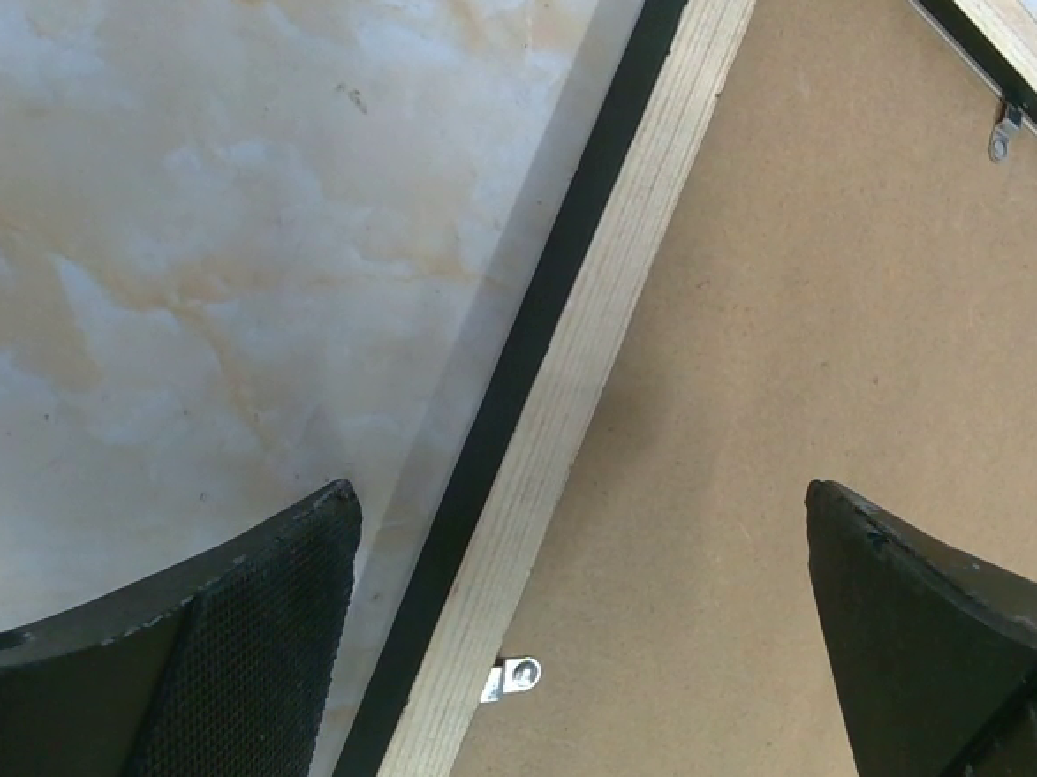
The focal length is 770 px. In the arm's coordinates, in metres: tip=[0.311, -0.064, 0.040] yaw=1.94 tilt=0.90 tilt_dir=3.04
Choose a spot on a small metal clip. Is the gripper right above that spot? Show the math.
Small metal clip: pixel (1009, 115)
Spot straight below the gripper: (559, 492)
Offset right in the image ≈ 0.148 m
Offset up in the image ≈ 0.096 m
Image right, in the arm's axes = (cos(yaw), sin(yaw)) = (cos(1.94), sin(1.94)) = (-0.361, 0.933)
Image up, in the arm's axes = (-sin(yaw), cos(yaw)) = (-0.933, -0.361)
Move = offset right × image right + offset up × image up = 0.148 × (-0.361, 0.933) + 0.096 × (-0.933, -0.361) = (-0.143, 0.103) m
New position = tip + move = (0.311, -0.064) + (-0.143, 0.103) = (0.168, 0.039) m
Length of the move = √((-0.143)² + 0.103²) = 0.176 m
Lined up (within 0.02 m)? 0.176 ≥ 0.02, so no
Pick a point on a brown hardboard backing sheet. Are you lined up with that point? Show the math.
Brown hardboard backing sheet: pixel (915, 336)
Spot straight below the gripper: (559, 492)
Offset right in the image ≈ 0.124 m
Offset up in the image ≈ 0.031 m
Image right, in the arm's axes = (cos(yaw), sin(yaw)) = (cos(1.94), sin(1.94)) = (-0.361, 0.933)
Image up, in the arm's axes = (-sin(yaw), cos(yaw)) = (-0.933, -0.361)
Move = offset right × image right + offset up × image up = 0.124 × (-0.361, 0.933) + 0.031 × (-0.933, -0.361) = (-0.074, 0.105) m
New position = tip + move = (0.311, -0.064) + (-0.074, 0.105) = (0.237, 0.041) m
Length of the move = √((-0.074)² + 0.105²) = 0.128 m
Lined up (within 0.02 m)? 0.128 ≥ 0.02, so no
